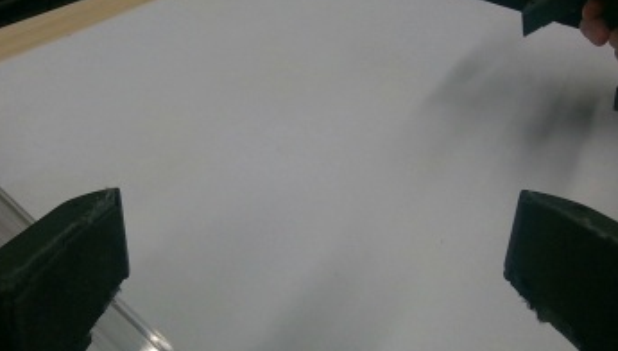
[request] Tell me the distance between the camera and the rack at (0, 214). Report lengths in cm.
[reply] 21.7
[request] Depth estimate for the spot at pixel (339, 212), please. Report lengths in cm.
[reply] 25.5
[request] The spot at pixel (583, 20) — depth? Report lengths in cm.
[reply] 30.6
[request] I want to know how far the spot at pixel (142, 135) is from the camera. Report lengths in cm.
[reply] 27.6
